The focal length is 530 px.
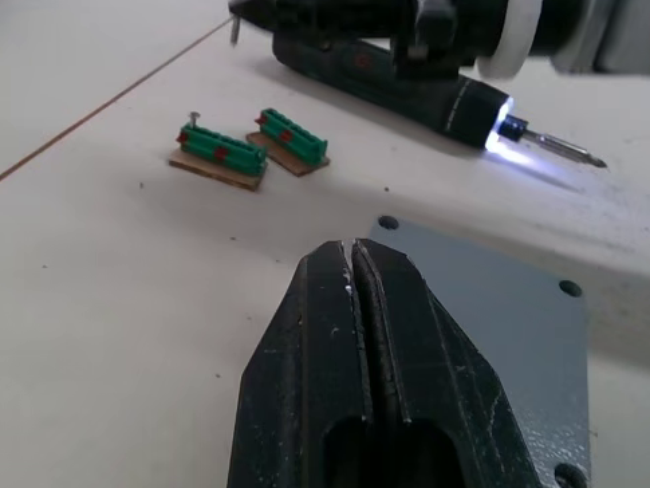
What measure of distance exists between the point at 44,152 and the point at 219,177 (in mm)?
94

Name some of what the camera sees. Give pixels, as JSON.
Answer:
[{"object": "electric screwdriver", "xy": [390, 75]}, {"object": "lid", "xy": [487, 296]}]

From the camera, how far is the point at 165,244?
0.783ft

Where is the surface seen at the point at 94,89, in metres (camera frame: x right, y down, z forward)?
(-0.147, -0.099, 0.324)

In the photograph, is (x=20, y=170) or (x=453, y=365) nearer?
(x=453, y=365)

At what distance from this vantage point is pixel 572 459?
0.131 metres

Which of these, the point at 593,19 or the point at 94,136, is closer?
the point at 593,19

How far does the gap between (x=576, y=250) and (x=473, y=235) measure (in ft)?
0.190

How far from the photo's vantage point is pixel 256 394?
6.3 cm

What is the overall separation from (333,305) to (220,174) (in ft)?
0.713

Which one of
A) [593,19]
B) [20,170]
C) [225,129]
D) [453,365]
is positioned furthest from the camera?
[225,129]

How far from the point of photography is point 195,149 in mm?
281

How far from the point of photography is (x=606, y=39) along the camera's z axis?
0.211 metres

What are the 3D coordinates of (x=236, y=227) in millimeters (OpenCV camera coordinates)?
(-43, -8, 256)

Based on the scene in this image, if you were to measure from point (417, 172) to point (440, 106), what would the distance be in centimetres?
5.3

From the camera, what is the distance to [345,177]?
0.994 feet

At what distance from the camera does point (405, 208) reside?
0.291 meters

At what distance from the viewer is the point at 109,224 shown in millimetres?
241
